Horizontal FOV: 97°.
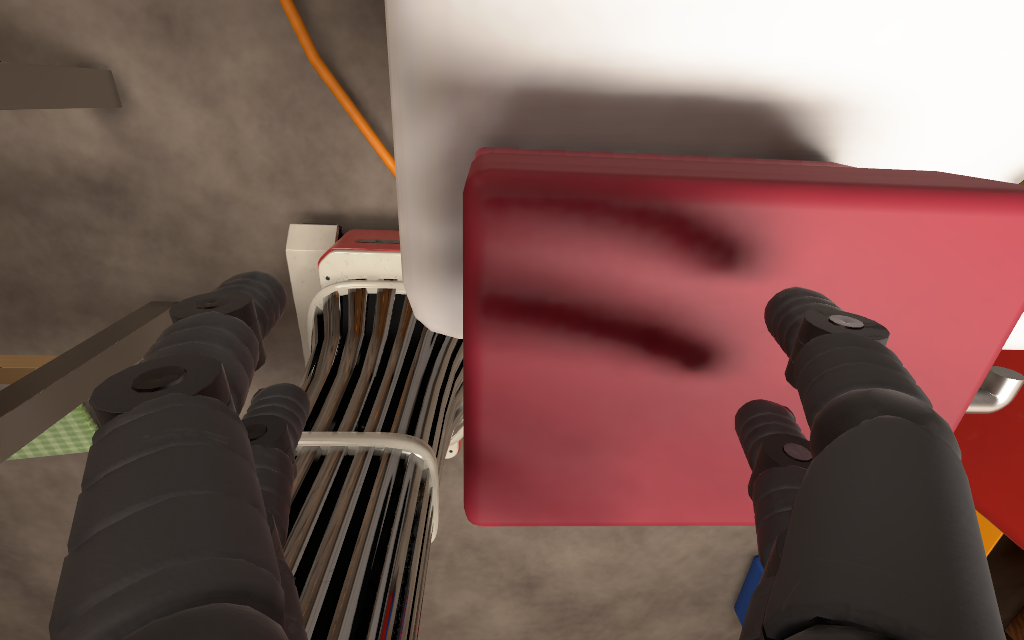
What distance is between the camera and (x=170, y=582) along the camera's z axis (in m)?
0.042

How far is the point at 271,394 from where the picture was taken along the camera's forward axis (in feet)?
0.445

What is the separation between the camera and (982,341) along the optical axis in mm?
164

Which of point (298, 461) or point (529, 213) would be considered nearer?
point (529, 213)

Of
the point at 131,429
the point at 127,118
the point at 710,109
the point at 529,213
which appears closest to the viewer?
the point at 131,429

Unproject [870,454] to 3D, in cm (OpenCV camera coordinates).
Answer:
(4.7, 1.8, 6.1)

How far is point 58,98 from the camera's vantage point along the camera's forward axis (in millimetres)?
830

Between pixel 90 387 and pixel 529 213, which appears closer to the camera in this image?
pixel 529 213

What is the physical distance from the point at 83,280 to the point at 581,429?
1459mm

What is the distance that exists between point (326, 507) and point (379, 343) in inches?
13.01

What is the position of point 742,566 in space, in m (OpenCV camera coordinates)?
(0.861, 0.921, 1.711)

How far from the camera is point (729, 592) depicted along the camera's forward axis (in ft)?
5.824

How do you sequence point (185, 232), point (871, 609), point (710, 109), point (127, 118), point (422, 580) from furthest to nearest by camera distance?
1. point (185, 232)
2. point (127, 118)
3. point (422, 580)
4. point (710, 109)
5. point (871, 609)

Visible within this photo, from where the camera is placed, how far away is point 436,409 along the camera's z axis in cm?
77.5

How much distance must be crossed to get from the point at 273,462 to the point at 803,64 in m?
0.288

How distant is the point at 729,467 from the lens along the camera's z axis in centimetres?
18.5

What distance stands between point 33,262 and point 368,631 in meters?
1.307

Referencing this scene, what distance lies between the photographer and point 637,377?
6.48 inches

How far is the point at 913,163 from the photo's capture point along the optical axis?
0.254m

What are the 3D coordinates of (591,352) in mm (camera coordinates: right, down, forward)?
(28, 11, 159)

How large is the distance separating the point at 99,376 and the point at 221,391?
116.9 cm

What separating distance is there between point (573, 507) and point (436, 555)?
1.639 m

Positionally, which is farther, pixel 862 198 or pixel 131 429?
pixel 862 198
